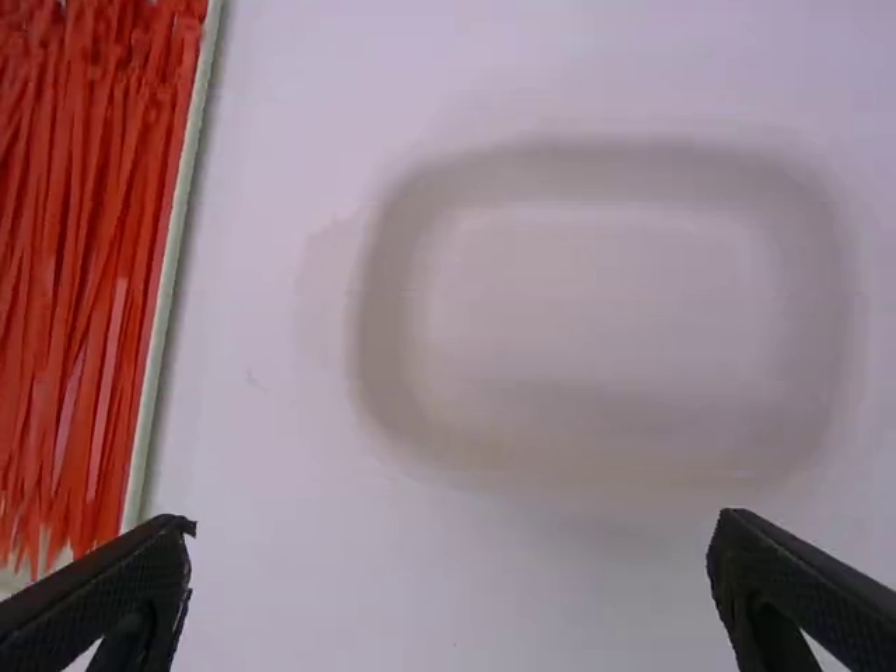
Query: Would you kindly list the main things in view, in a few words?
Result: Thin red strips, pale-edged holder, blurry pale rounded shape, white surface, black gripper fingers
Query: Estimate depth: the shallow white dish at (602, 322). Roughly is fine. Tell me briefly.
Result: About 24 cm.
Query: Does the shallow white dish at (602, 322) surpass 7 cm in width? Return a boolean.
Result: true
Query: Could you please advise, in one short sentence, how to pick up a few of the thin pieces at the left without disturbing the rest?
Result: Pinch a few loose ends gently and lift them slowly away from the bundle.
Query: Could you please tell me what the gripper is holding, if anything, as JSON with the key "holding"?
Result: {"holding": null}
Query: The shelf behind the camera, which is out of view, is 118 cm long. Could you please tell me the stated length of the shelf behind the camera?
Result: 118 cm
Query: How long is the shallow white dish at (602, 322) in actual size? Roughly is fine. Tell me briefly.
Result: 21 cm.
